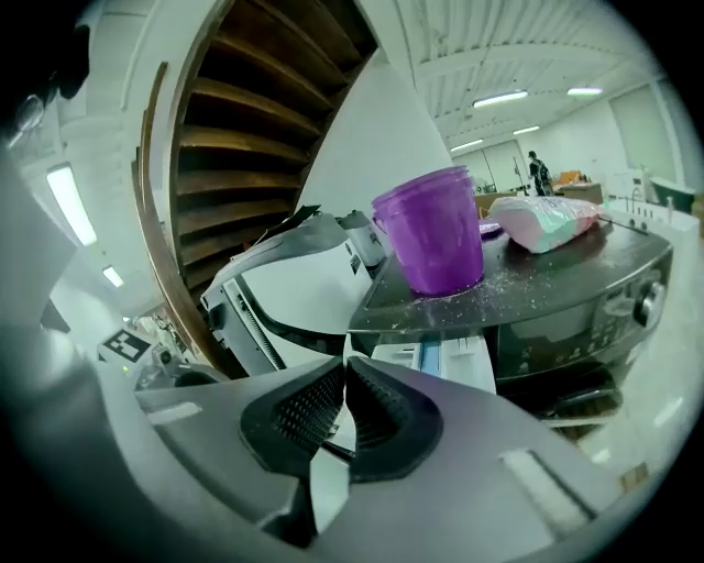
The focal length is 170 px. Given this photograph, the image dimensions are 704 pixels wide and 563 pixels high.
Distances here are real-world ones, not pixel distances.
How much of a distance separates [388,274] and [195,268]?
5.286 feet

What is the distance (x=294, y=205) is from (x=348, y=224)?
37.32 inches

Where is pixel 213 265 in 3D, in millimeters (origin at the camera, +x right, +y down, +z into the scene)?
(-1264, -103, 1287)

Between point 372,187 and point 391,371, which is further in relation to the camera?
point 372,187

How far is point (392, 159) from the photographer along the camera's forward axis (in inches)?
50.55

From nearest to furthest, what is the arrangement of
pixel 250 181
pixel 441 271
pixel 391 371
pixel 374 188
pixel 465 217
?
pixel 391 371 → pixel 465 217 → pixel 441 271 → pixel 250 181 → pixel 374 188

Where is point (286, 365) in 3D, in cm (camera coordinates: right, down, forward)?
(-22.6, 31.6, 52.8)

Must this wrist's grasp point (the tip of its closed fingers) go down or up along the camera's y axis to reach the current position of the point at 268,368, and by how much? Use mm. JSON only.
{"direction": "down", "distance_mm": 309}

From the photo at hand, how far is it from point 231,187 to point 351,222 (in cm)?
88.9

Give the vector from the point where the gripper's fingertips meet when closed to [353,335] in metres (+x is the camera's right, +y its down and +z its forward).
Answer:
(0.012, 0.039, 0.141)

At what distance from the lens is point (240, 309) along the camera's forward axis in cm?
50.0

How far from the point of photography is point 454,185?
0.548 feet

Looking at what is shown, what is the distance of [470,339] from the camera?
185 mm

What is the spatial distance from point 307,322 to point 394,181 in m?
1.432

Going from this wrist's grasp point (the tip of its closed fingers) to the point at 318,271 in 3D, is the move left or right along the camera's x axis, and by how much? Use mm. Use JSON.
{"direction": "left", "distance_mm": 84}

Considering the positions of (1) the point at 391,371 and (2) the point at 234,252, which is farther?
(2) the point at 234,252

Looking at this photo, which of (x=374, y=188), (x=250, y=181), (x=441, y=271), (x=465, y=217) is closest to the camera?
(x=465, y=217)

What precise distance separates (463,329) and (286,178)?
175.6cm

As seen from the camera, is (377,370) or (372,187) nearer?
(377,370)

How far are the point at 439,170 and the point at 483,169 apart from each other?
18.468ft

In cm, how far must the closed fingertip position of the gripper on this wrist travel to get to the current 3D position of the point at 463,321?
14.7

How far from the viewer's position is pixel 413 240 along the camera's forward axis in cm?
21.9

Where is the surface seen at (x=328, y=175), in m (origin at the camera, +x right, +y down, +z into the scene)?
(-0.214, -0.996, 1.477)

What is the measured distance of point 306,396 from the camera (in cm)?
7.0

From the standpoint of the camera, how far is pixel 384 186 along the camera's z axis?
140.0 centimetres

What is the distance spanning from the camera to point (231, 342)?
584 mm

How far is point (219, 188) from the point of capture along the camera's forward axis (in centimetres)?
85.1
